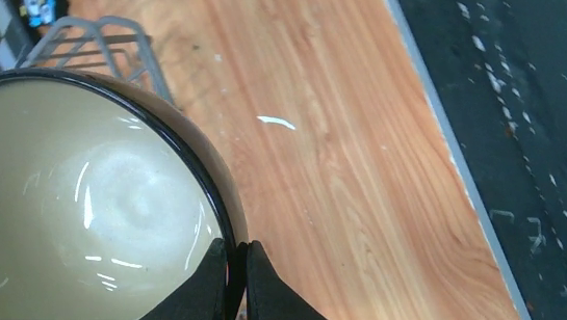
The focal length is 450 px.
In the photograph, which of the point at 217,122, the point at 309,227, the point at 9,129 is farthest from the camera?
the point at 217,122

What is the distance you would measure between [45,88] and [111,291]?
0.281 feet

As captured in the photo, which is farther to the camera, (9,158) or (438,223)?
(438,223)

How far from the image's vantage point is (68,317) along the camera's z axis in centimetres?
17.2

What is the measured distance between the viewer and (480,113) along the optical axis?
0.887 feet

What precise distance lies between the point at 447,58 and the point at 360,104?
0.195ft

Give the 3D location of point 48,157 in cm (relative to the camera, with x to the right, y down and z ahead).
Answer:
(-8.9, -0.1, 16.2)

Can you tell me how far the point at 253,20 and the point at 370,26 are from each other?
0.299 ft

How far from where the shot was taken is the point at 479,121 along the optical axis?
27.1cm

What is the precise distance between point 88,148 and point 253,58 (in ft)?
0.662

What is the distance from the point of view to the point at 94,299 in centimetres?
17.5

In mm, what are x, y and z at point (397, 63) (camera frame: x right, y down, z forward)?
(69, -58, 286)

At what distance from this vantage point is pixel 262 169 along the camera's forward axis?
1.204 feet

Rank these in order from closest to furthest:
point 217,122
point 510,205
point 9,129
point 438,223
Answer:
1. point 9,129
2. point 510,205
3. point 438,223
4. point 217,122

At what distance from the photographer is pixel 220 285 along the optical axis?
96mm

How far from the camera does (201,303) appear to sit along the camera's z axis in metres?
0.084

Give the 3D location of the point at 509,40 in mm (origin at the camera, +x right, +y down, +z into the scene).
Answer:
(118, -63, 252)

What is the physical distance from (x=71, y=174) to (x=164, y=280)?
0.182 ft

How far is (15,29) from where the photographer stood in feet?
1.605

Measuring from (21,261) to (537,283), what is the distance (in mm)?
278

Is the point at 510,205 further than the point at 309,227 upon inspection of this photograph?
No

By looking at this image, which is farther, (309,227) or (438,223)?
(309,227)

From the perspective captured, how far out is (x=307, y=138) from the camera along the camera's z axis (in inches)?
13.22
